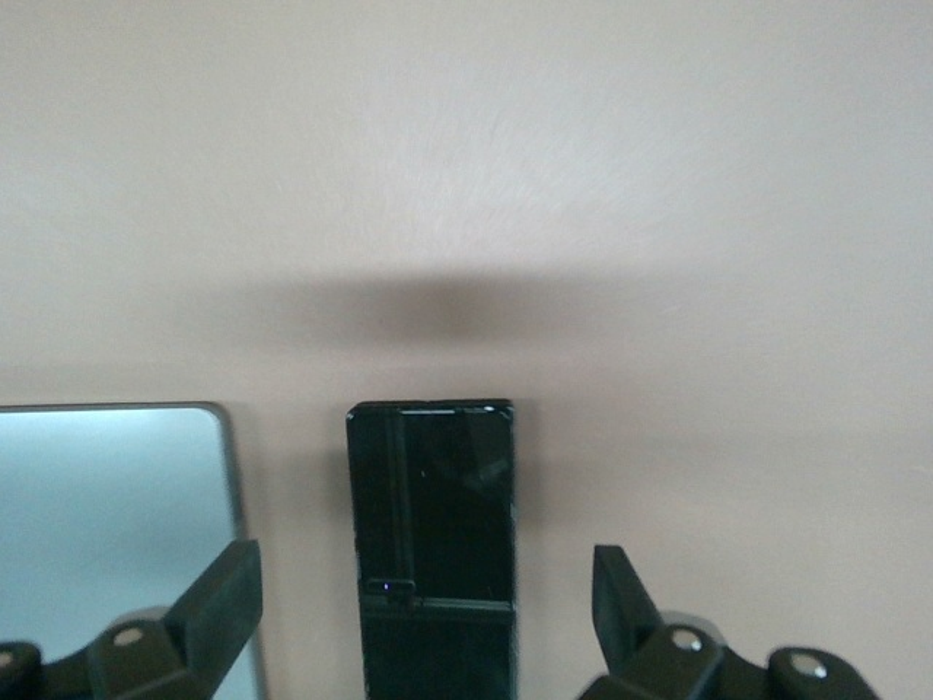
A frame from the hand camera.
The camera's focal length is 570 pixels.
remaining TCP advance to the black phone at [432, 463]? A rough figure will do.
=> Roughly 7 cm.
